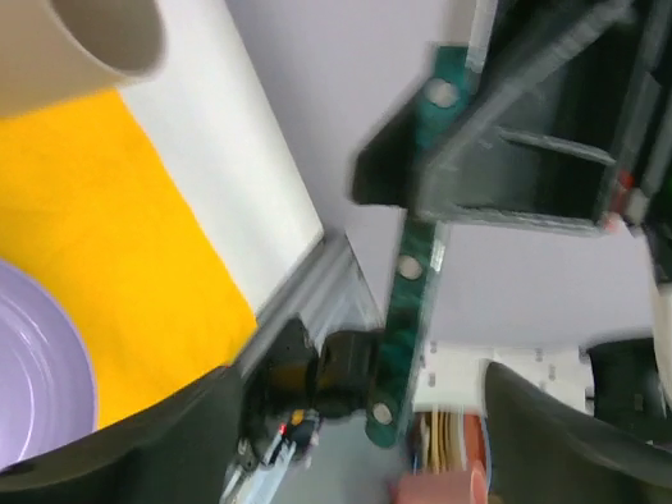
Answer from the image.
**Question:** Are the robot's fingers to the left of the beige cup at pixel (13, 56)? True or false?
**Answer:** False.

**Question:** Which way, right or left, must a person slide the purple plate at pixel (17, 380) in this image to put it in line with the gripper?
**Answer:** Right.

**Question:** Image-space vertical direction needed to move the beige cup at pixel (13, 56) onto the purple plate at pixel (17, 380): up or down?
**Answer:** Down.

